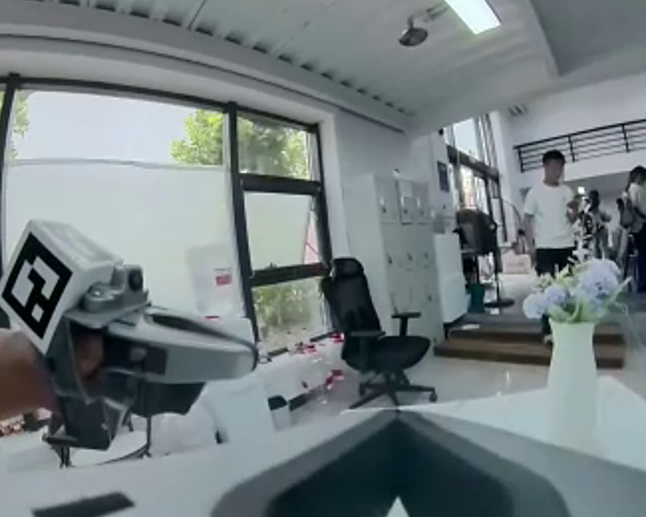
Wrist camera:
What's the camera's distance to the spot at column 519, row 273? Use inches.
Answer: Maybe 159.1 in.
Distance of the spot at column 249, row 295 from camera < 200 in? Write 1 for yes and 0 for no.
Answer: 1
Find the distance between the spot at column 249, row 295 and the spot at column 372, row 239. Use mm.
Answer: approx 1154 mm
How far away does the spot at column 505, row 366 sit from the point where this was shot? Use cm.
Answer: Close to 219.1 cm.
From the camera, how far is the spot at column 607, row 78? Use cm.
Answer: Its depth is about 175.1 cm.
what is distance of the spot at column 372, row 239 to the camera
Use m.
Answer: Roughly 2.640 m.
